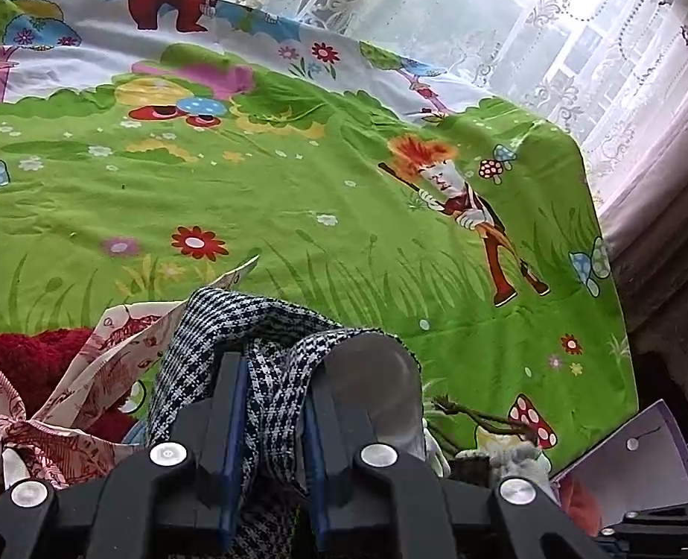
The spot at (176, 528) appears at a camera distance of 66 mm.
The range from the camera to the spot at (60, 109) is 347 mm.
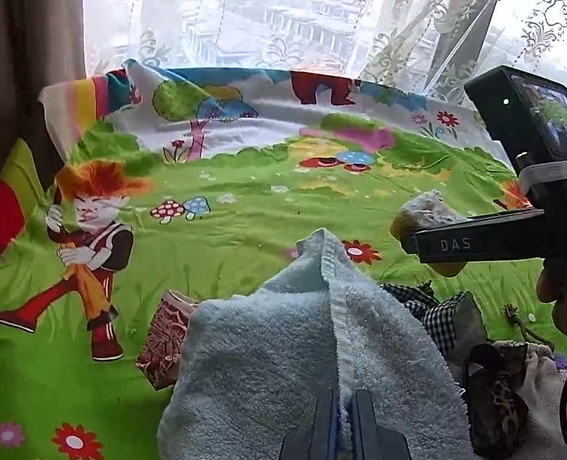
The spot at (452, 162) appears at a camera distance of 509 mm.
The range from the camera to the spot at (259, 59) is 597 mm.
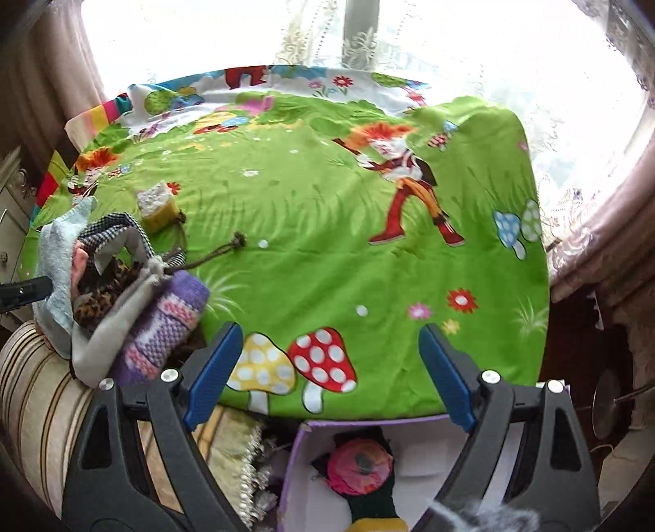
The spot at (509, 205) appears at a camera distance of 249 mm.
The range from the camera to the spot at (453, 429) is 240 mm.
